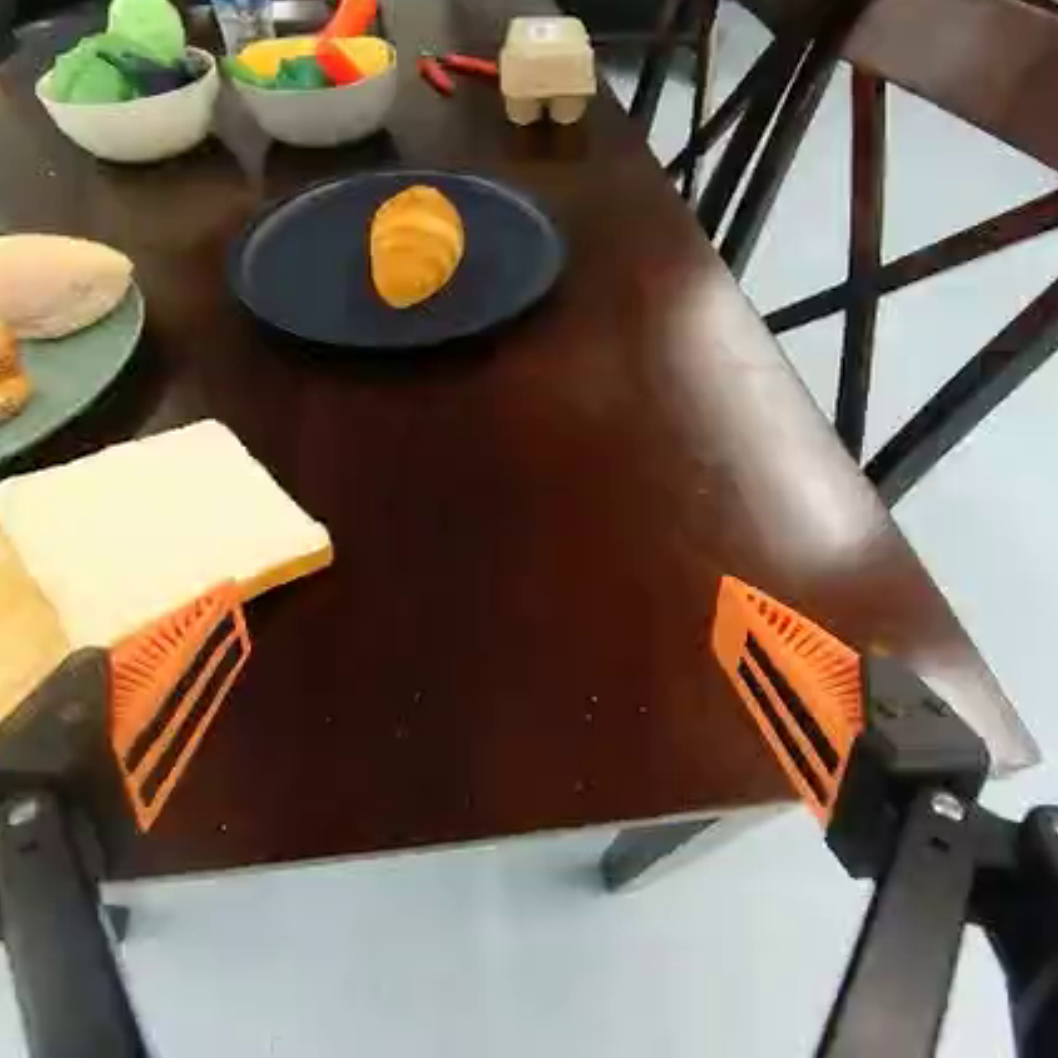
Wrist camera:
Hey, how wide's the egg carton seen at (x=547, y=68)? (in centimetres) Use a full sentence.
Side to side, the width of the egg carton seen at (x=547, y=68) is about 9.8 cm.
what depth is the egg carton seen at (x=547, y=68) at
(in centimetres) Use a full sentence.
From the look of it, the egg carton seen at (x=547, y=68) is 59.8 cm from the camera.
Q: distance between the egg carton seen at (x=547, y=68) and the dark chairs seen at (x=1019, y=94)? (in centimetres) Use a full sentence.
A straight line from the egg carton seen at (x=547, y=68) to the dark chairs seen at (x=1019, y=94) would be 39.4 cm long.
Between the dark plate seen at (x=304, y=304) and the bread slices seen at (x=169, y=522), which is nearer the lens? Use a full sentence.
From the camera's viewpoint, the closer of the bread slices seen at (x=169, y=522) and the dark plate seen at (x=304, y=304) is the bread slices.
